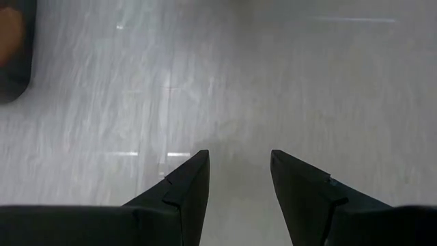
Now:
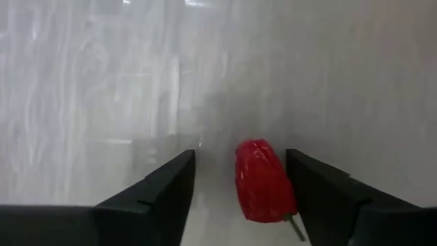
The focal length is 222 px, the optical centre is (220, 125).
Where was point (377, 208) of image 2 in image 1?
on the gripper
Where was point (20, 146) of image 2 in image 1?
out of view
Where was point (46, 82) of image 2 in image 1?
out of view
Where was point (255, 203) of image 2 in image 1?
out of view
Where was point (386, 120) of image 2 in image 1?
out of view
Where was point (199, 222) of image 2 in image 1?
out of view
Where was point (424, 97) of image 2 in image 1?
out of view
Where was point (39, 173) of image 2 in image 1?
out of view
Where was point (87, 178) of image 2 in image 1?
out of view
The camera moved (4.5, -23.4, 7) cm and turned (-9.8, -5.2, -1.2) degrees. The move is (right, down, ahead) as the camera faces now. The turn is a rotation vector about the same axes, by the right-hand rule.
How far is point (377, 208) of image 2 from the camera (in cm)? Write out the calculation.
Same point in image 1: it moves with the camera, so can't triangulate
Depth ~ 5.5 cm
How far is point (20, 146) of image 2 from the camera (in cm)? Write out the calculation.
Same point in image 1: out of view, so can't triangulate
Depth ~ 10.9 cm
